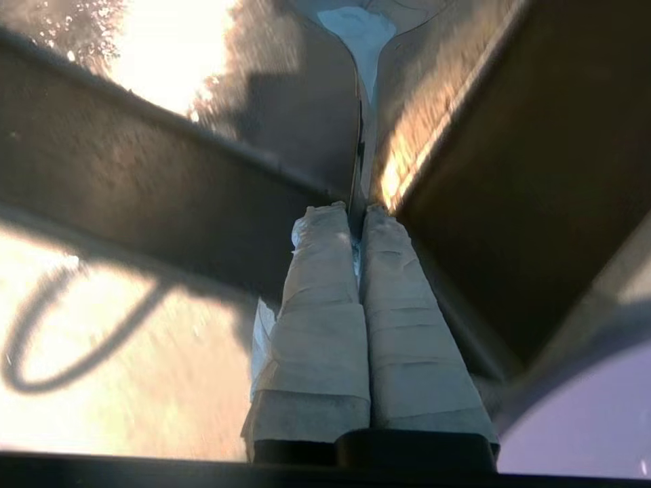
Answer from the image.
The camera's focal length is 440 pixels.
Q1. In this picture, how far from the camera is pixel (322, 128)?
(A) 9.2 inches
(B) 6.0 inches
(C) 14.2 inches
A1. C

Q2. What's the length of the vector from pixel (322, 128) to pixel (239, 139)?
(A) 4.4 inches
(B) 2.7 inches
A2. B

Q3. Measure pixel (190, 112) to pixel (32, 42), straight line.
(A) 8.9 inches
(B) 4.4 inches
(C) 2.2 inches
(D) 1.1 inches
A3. B

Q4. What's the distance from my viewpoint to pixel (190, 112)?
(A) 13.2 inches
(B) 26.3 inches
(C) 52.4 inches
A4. A

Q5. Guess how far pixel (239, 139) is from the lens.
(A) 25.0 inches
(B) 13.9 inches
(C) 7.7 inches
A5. B

